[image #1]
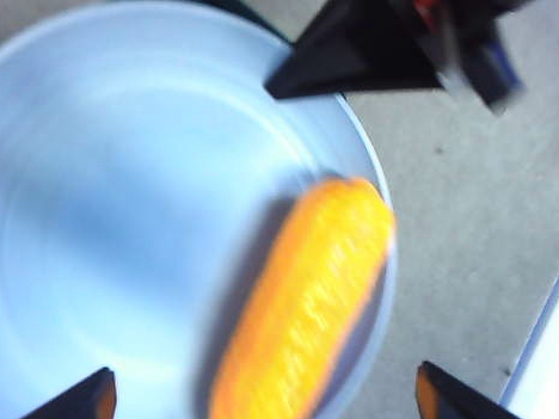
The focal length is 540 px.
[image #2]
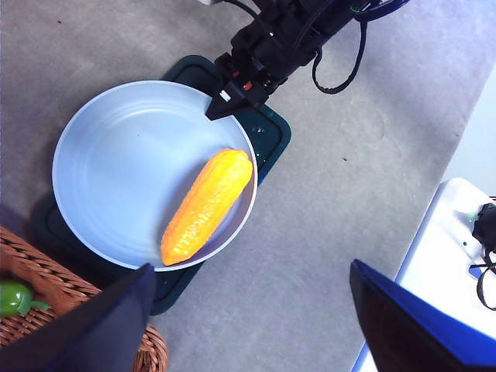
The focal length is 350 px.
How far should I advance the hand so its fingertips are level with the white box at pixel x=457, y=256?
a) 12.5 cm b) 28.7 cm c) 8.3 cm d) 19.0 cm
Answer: b
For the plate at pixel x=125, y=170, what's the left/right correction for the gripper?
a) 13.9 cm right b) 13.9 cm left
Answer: b
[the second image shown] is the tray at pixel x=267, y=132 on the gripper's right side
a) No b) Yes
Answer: b
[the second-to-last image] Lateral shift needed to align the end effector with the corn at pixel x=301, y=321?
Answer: 1.4 cm right
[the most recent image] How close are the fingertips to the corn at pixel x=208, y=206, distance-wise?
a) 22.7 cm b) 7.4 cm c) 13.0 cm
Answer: a
